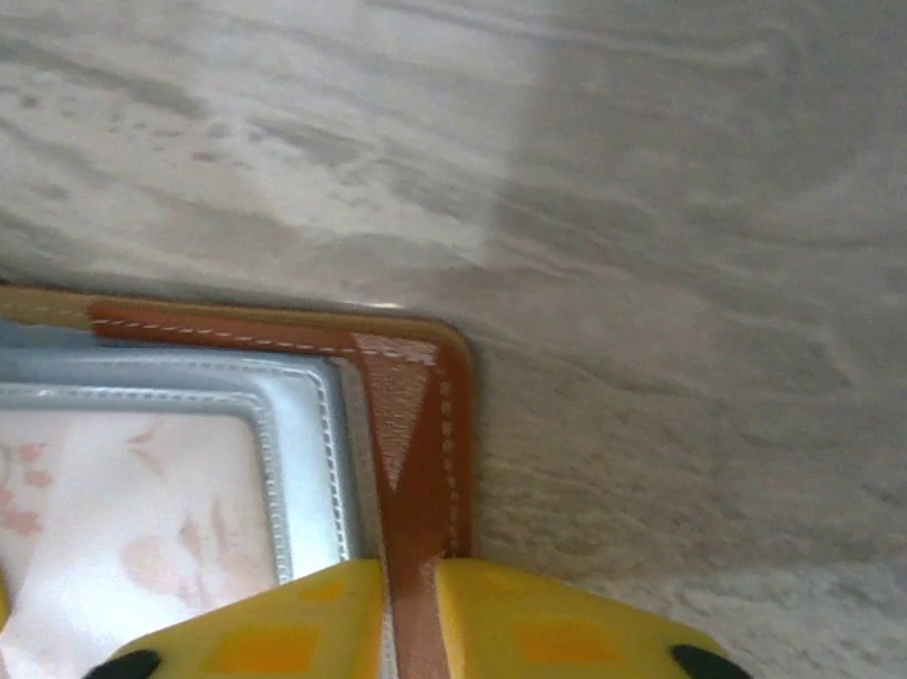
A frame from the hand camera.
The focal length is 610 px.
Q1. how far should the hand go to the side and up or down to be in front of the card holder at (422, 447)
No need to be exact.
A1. Roughly 1 millimeter to the right and 26 millimeters up.

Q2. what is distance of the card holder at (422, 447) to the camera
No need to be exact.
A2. I'd estimate 81 millimeters.

